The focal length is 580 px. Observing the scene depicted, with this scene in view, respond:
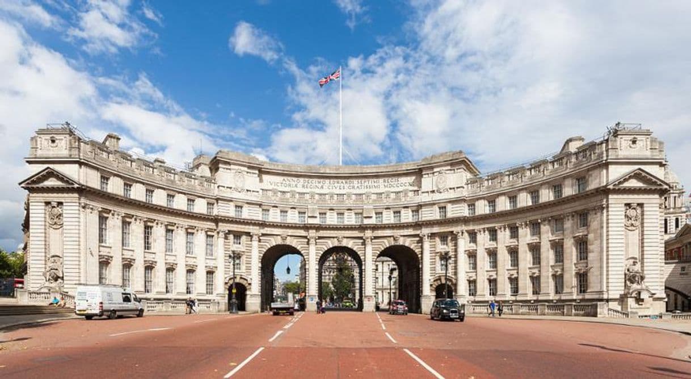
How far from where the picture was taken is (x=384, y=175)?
2894 inches

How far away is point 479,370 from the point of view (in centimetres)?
1541

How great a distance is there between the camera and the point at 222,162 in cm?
6769

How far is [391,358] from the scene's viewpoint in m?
18.0

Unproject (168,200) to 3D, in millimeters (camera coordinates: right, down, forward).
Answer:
(-18819, 1144, 61562)

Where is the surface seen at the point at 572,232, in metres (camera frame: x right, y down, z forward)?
(21.14, 4.02, 54.09)

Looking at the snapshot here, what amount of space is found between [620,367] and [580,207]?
39.2m

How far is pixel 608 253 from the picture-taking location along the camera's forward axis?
50.1 meters

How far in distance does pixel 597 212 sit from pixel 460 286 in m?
19.1

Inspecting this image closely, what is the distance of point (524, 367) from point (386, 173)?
188 ft

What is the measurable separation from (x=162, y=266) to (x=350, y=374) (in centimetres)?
4859

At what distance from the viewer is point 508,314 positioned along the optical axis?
184ft

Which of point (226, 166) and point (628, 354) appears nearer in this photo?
point (628, 354)

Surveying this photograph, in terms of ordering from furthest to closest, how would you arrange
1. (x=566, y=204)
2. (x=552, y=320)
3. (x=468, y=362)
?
(x=566, y=204) → (x=552, y=320) → (x=468, y=362)

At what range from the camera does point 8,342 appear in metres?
22.9

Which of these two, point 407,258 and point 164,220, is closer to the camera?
point 164,220

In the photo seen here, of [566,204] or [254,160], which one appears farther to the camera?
[254,160]

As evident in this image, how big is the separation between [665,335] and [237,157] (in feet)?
164

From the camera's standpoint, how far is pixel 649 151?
165ft

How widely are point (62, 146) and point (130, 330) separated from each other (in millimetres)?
25809

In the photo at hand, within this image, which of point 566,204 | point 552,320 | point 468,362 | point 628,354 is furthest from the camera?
point 566,204

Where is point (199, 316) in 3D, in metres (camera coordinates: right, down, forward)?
(-12.70, 11.09, 50.62)

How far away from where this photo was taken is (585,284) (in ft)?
172
